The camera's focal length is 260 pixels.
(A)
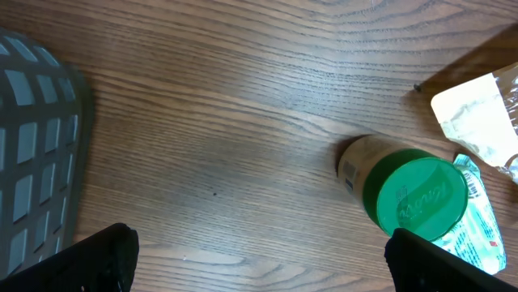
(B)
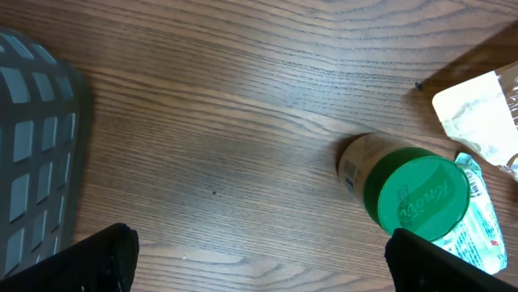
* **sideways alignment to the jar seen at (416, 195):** right by 4.3in
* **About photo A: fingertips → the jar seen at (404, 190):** 5.2in
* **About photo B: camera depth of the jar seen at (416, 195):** 7.0in
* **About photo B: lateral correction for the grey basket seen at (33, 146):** left by 5.2in
